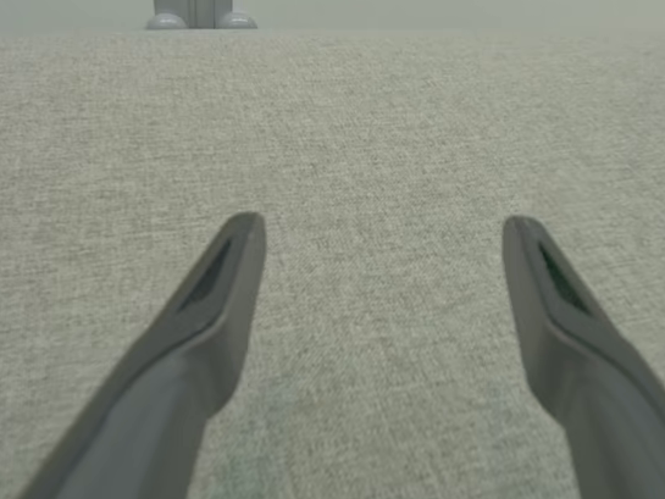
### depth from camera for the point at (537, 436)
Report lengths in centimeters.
Somewhere near 12.6cm.

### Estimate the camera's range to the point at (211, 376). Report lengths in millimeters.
It's about 83mm away.

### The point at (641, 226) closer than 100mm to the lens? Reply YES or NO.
NO

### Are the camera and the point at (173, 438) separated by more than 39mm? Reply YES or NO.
YES

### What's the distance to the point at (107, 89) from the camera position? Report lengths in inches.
That's 8.6in.

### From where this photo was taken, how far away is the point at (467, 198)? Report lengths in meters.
It's roughly 0.183m from the lens.

